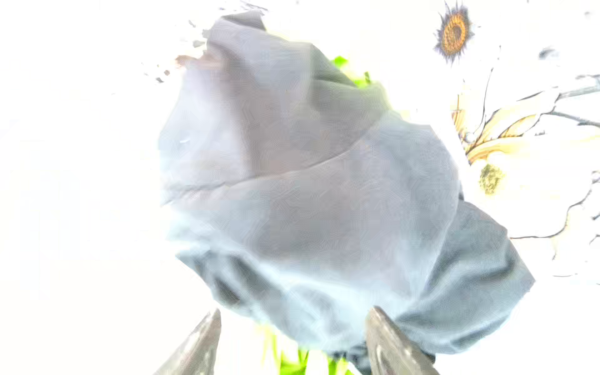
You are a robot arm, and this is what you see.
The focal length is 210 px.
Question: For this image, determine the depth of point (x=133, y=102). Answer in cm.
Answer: It's roughly 29.6 cm from the lens.

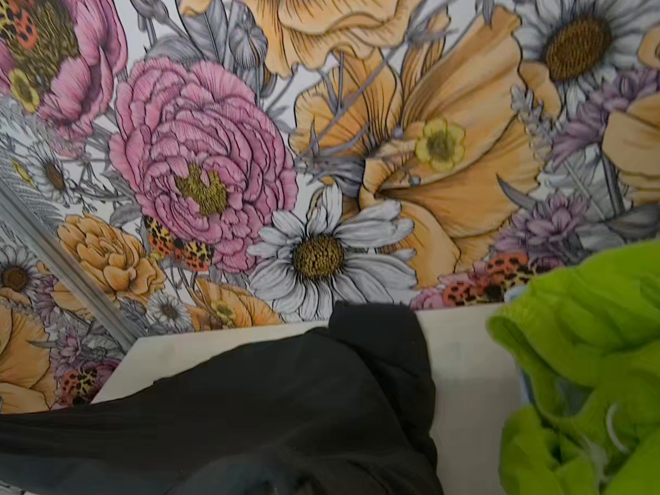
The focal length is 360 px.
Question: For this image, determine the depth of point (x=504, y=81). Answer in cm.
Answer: It's roughly 43.8 cm from the lens.

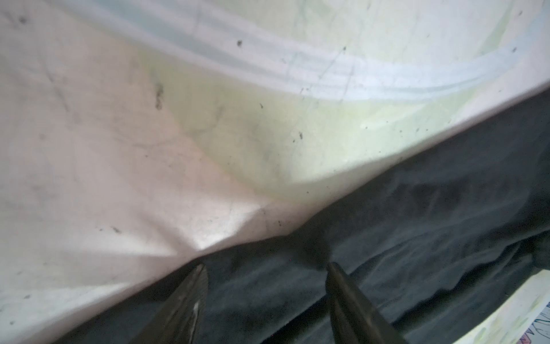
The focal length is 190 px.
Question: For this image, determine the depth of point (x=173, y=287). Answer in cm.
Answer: It's roughly 9.3 cm from the lens.

